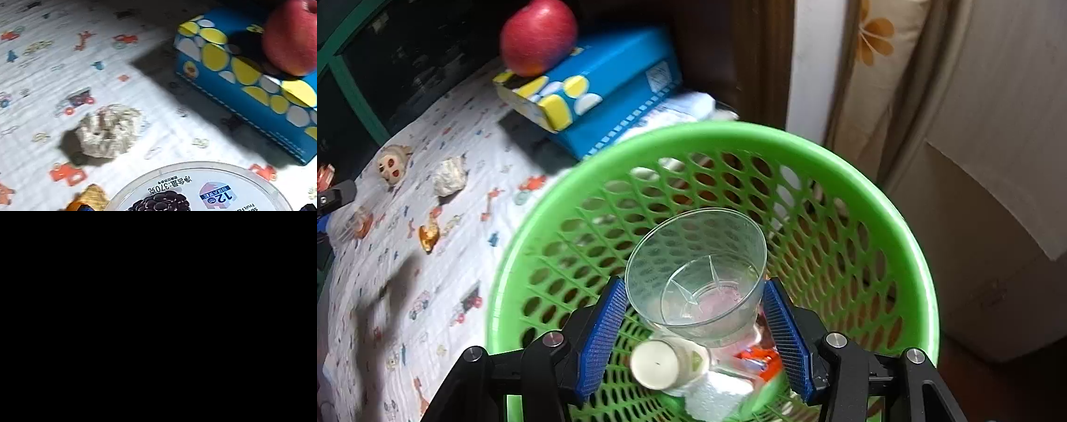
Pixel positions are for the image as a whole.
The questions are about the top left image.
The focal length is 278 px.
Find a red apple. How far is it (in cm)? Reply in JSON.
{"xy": [300, 36], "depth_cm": 25.4}
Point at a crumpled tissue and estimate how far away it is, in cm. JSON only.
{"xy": [111, 131], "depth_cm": 25.5}
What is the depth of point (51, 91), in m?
0.32
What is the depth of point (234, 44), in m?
0.32
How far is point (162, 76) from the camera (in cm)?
38.0
